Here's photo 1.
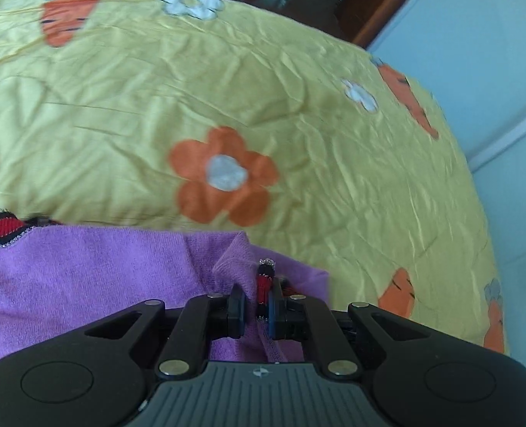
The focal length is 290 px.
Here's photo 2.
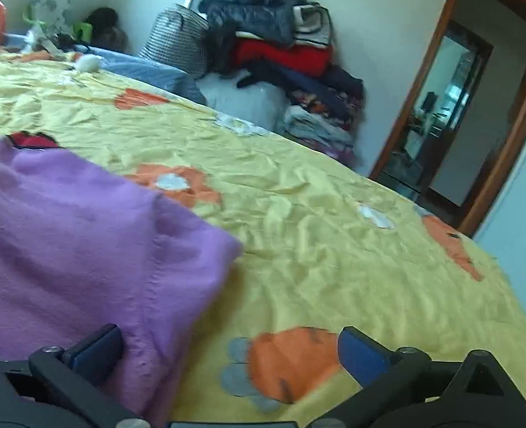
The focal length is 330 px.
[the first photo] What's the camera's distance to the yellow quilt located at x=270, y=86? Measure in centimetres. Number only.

31.1

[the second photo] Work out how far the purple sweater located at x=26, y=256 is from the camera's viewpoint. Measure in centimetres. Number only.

12.4

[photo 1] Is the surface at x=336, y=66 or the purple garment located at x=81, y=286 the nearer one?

purple garment located at x=81, y=286

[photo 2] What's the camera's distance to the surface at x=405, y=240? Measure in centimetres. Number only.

40.4

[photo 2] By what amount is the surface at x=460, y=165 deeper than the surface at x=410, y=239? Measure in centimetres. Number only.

299.2

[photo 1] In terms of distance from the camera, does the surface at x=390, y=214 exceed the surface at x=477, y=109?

no

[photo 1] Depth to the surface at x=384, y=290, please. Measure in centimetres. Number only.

25.4

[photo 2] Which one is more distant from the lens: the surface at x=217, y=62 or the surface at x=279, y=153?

surface at x=217, y=62

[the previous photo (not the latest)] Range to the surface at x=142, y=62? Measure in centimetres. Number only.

25.7

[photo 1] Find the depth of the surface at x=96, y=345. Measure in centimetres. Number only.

6.2

